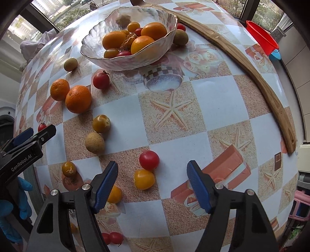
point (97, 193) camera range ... 7 centimetres.
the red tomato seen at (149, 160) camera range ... 11 centimetres.
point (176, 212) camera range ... 11 centimetres.
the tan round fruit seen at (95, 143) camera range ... 12 centimetres.
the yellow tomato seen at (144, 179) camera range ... 11 centimetres.
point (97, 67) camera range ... 15 centimetres.
